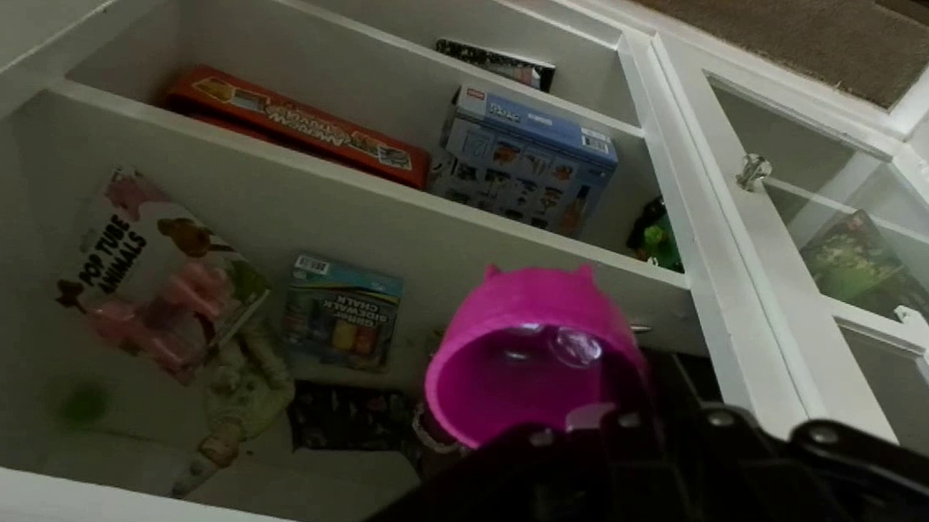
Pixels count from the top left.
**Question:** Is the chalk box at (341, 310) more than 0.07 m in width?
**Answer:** yes

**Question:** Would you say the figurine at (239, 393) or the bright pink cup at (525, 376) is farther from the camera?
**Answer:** the figurine

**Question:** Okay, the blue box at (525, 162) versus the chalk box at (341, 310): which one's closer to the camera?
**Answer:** the chalk box

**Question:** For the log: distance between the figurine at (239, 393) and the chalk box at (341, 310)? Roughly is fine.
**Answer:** 13 cm

